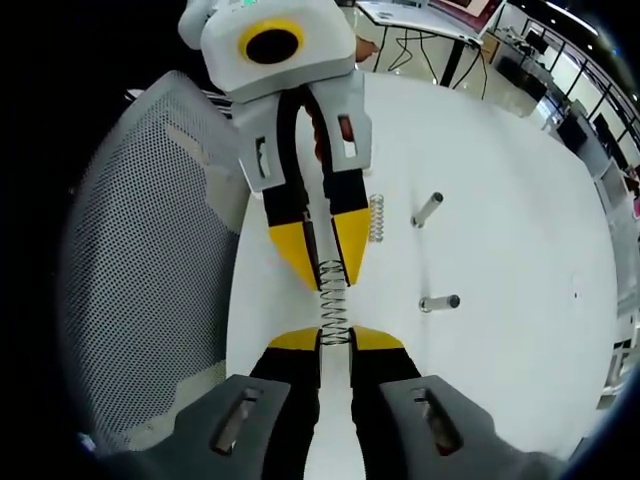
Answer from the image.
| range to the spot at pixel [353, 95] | 10.1 cm |
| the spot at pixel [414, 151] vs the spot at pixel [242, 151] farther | the spot at pixel [414, 151] |
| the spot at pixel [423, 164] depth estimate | 25.9 cm |
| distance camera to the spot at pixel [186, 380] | 14.9 cm |
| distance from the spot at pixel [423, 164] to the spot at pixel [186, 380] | 39.7 cm |
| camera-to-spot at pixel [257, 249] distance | 22.0 cm |
